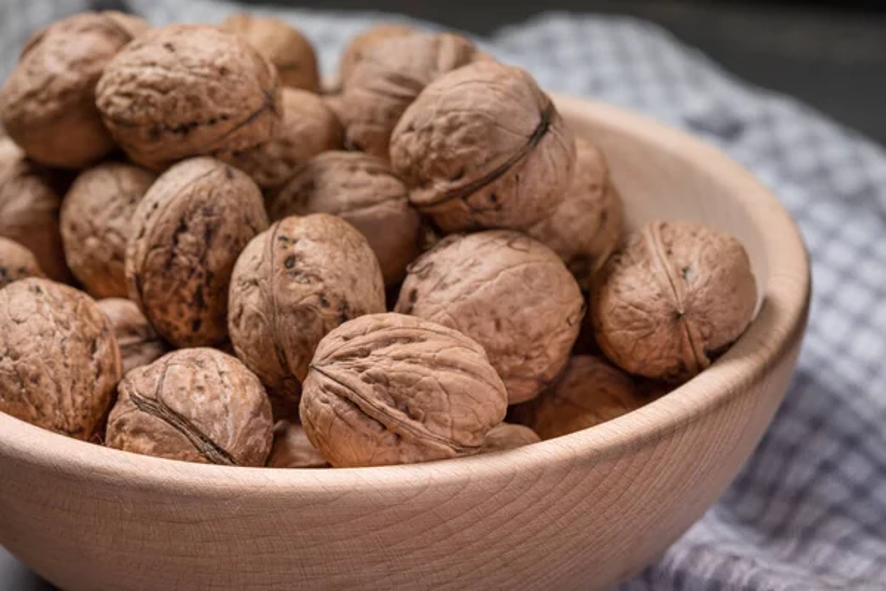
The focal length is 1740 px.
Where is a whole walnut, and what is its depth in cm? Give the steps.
Pixel: (399, 393)
Edge pixels: (303, 395), (504, 390)
Apparent span = √((504 - 303)² + (395 - 390)²) = 201 px
Actual span ≈ 4.0 cm
Depth = focal length × actual span / apparent span = 1740 × 4.0 / 201 = 34.6 cm
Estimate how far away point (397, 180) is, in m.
0.415
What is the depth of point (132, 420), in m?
0.357
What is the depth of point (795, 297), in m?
0.406
